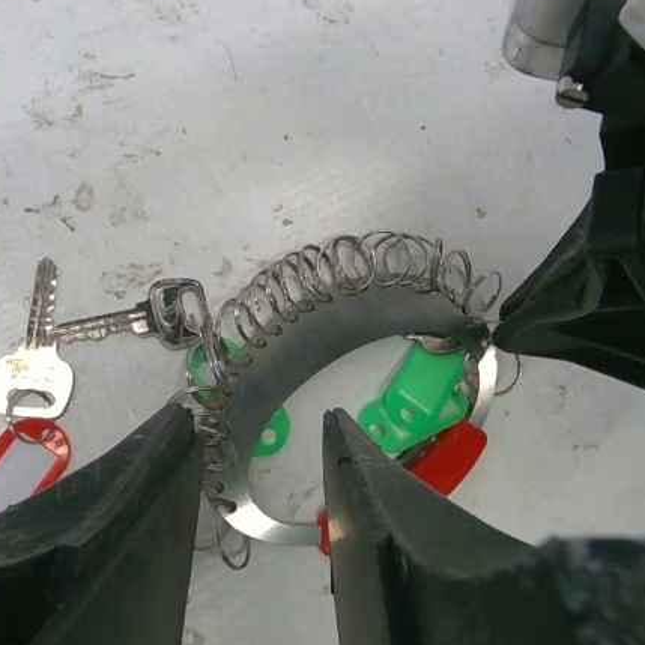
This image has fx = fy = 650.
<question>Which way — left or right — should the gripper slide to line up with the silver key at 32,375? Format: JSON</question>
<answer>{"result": "left"}</answer>
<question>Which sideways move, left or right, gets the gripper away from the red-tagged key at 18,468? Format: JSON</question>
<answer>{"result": "right"}</answer>
